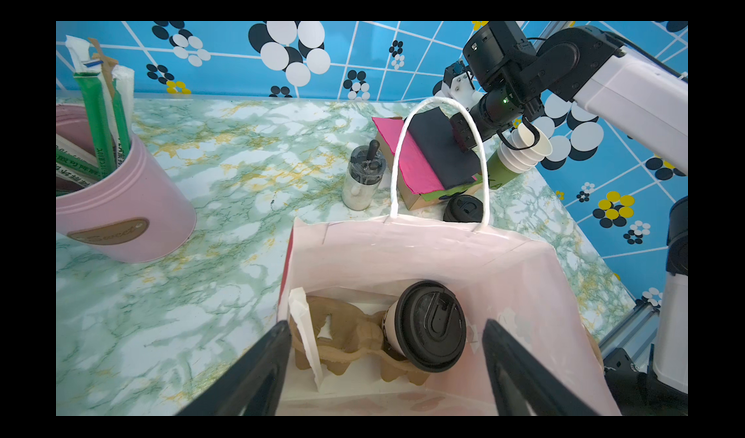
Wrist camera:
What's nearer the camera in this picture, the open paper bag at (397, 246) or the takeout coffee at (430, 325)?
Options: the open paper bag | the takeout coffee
the open paper bag
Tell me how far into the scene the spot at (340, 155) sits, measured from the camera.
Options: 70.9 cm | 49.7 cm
49.7 cm
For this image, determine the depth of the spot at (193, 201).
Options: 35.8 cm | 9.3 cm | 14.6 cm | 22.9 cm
35.8 cm
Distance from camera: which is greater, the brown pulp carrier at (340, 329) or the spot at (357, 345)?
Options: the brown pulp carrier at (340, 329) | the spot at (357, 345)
the brown pulp carrier at (340, 329)
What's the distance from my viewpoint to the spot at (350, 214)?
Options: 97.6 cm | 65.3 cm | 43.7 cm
43.7 cm
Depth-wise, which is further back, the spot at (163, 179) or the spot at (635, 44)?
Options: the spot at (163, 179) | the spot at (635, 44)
the spot at (635, 44)
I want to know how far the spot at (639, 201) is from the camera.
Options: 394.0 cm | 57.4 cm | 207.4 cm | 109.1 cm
57.4 cm
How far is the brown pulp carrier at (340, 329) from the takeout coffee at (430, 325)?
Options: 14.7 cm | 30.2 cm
14.7 cm
